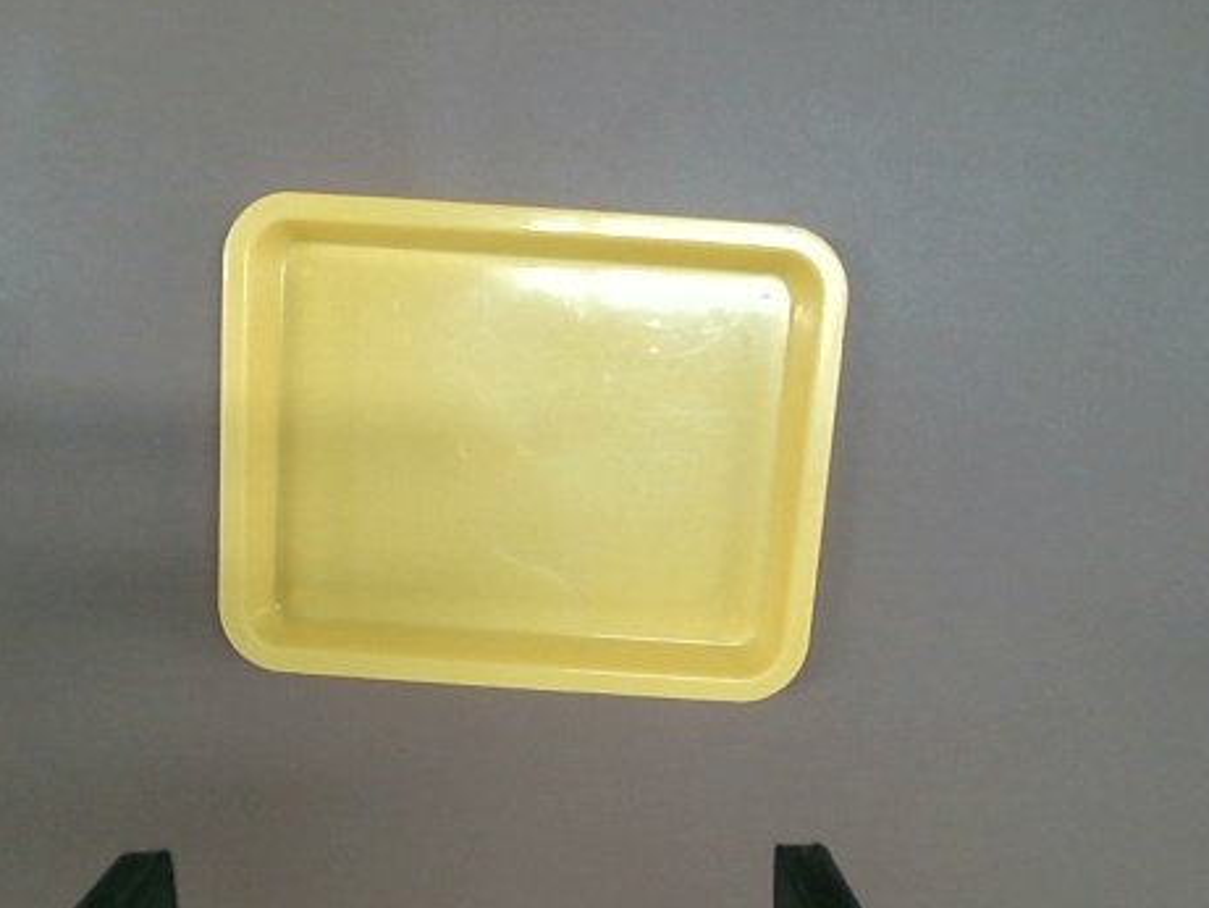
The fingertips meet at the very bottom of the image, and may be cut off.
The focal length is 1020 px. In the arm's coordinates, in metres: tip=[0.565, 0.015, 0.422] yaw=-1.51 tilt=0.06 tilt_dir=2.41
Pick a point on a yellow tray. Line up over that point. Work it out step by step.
Yellow tray: pixel (533, 447)
Going straight down, the gripper lands at: (547, 484)
Offset right in the image ≈ -0.008 m
Offset up in the image ≈ 0.022 m
Image right, in the arm's axes = (cos(yaw), sin(yaw)) = (cos(-1.51), sin(-1.51)) = (0.061, -0.998)
Image up, in the arm's axes = (-sin(yaw), cos(yaw)) = (0.998, 0.061)
Move = offset right × image right + offset up × image up = -0.008 × (0.061, -0.998) + 0.022 × (0.998, 0.061) = (0.021, 0.009) m
Goal = tip + move = (0.565, 0.015) + (0.021, 0.009) = (0.586, 0.024) m
Distance to move = √(0.021² + 0.009²) = 0.023 m
Already lined up (within 0.02 m)? 0.023 ≥ 0.02, so no
